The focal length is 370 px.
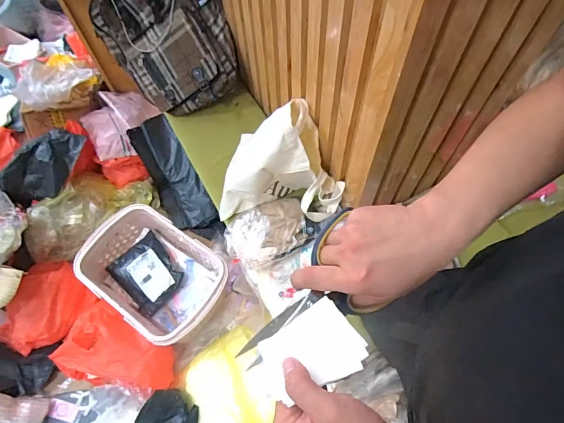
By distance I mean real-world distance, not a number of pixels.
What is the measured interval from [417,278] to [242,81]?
1.012 metres

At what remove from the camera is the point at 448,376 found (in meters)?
0.351

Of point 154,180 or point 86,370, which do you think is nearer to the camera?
point 86,370

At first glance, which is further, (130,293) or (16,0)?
(16,0)

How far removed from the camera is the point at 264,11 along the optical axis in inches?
33.03

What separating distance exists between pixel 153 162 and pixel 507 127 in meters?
1.214

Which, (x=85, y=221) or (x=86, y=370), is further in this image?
(x=85, y=221)

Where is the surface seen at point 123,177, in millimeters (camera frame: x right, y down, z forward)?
(-583, -126, 1333)

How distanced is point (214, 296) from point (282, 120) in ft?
1.831

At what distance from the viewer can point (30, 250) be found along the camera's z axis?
45.02 inches

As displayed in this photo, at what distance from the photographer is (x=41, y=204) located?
1.168 m

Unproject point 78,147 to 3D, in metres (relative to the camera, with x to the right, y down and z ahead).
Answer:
(-0.701, -0.221, 1.248)

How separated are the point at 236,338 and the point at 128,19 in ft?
3.244

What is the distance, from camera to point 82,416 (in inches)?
42.29

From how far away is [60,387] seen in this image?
1.130 meters

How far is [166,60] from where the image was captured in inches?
42.79

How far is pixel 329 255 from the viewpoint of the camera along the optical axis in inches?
13.62

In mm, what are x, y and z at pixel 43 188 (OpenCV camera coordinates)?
(-806, -76, 1217)

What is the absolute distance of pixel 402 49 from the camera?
49.7 cm

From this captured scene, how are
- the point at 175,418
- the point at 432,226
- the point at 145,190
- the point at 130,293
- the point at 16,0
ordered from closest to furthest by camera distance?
the point at 432,226 → the point at 175,418 → the point at 130,293 → the point at 145,190 → the point at 16,0

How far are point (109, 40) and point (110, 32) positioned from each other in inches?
1.24

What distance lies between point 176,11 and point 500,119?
96.2 centimetres

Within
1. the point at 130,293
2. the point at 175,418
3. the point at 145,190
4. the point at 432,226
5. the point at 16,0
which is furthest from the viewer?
the point at 16,0
